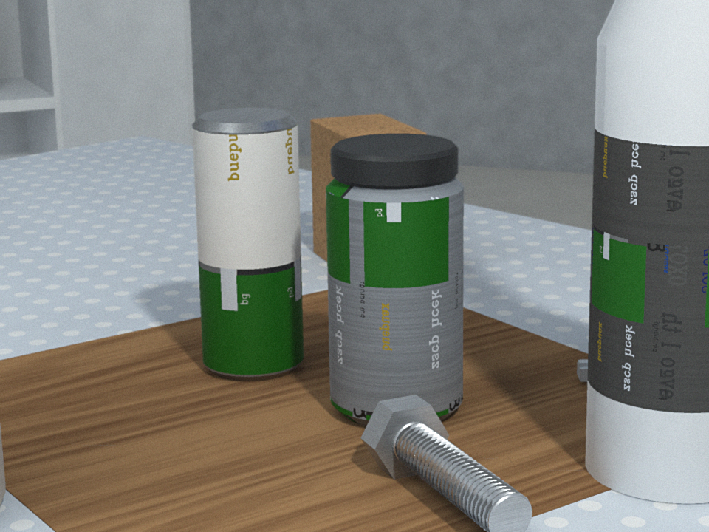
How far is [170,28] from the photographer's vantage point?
2116mm

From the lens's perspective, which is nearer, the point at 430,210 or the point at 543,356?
the point at 430,210

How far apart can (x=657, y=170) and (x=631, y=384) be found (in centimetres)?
9.1

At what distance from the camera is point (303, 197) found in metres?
1.164

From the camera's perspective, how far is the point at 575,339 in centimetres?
82.2

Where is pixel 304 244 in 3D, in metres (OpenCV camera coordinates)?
(-0.034, -0.015, 1.026)

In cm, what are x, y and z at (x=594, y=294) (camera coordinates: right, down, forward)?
(10.0, 1.2, 62.4)

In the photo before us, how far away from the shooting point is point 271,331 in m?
0.755

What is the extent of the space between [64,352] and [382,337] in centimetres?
21.7

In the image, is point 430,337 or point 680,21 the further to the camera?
point 430,337

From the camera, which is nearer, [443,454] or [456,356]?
[443,454]

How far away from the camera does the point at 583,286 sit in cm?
92.0

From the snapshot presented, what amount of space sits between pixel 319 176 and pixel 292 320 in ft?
0.754

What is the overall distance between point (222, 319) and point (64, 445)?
11.1 cm

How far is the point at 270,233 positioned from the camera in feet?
2.434

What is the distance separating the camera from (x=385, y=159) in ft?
2.167

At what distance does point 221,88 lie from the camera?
4721 millimetres
